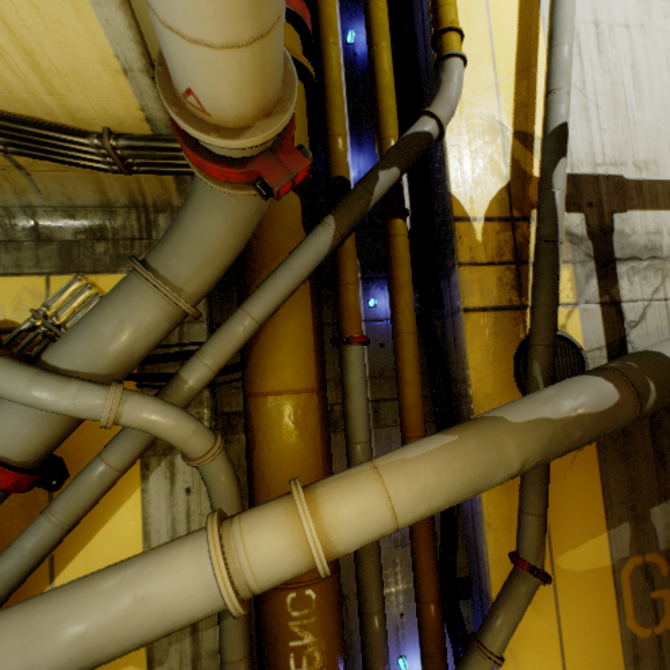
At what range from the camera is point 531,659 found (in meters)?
3.85

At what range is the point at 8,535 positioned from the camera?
3.50 metres

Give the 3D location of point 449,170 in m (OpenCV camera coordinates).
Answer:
(1.19, -1.68, 4.41)

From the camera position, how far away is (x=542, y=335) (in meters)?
3.83

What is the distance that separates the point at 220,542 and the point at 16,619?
1120 mm

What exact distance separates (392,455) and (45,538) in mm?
2516

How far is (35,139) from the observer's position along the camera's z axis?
293 cm

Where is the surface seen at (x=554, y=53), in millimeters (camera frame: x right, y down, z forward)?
(2187, -2786, 4196)

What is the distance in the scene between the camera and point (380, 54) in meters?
4.52

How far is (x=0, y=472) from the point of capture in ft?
9.43

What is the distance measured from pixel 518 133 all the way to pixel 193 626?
561 centimetres

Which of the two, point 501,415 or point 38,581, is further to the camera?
point 38,581

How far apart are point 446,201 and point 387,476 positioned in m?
2.95

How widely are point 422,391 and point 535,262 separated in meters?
1.64

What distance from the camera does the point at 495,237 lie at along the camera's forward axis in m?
4.38

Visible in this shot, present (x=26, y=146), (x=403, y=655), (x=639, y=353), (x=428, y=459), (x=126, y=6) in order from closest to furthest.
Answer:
(x=126, y=6)
(x=428, y=459)
(x=26, y=146)
(x=639, y=353)
(x=403, y=655)

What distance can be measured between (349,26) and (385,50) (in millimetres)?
783

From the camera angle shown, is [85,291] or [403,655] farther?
[403,655]

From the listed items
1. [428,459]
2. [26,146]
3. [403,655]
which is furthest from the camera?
[403,655]

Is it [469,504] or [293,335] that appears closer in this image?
[293,335]

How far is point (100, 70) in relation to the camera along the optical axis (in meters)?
2.51

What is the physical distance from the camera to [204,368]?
346 cm

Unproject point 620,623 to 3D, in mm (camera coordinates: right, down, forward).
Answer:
(2843, 2866, 4008)
